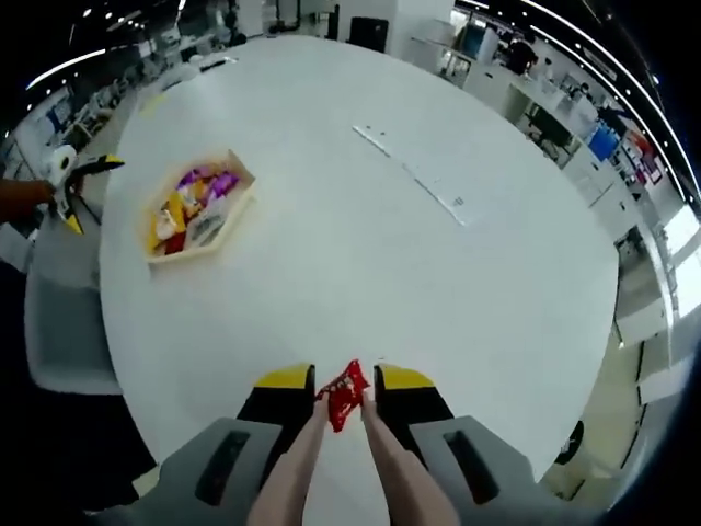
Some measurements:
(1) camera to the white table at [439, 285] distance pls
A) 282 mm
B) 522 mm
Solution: A)
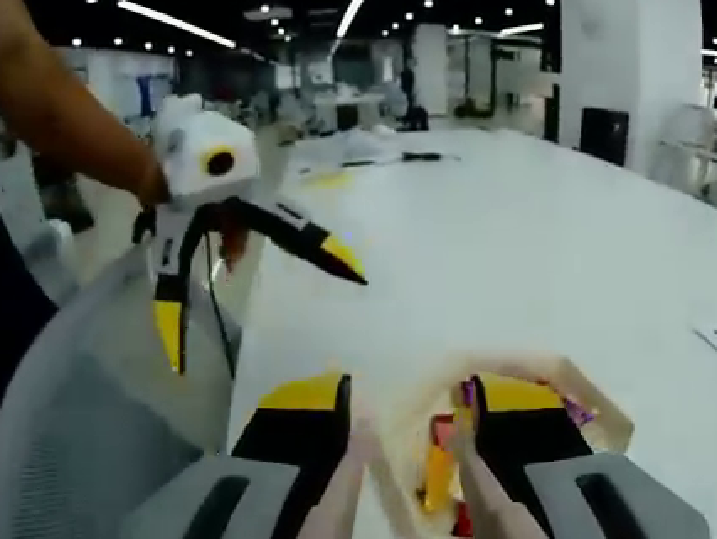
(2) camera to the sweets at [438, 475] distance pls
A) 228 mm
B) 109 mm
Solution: A)
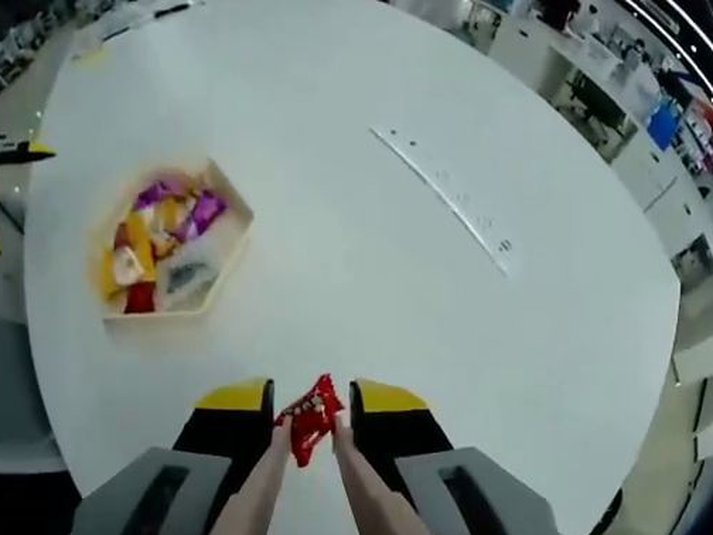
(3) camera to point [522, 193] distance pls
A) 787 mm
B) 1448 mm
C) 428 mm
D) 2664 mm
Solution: C)
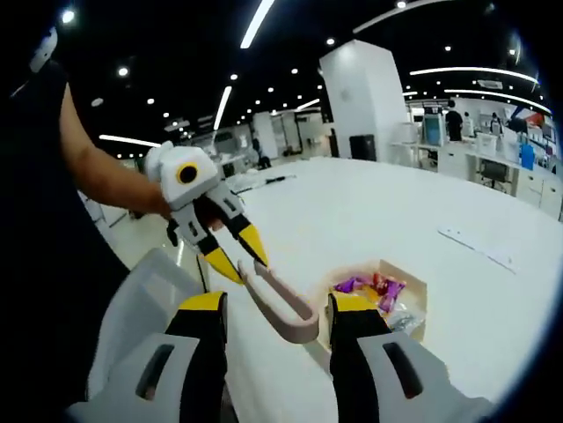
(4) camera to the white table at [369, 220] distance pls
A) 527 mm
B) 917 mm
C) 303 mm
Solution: A)
